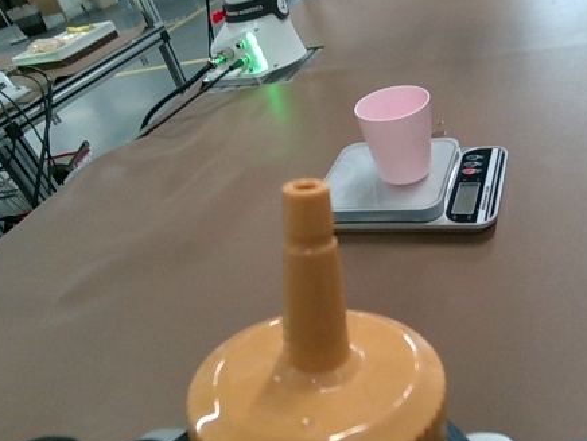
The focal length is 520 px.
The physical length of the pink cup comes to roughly 10.3 cm.
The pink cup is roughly 6.6 cm across.
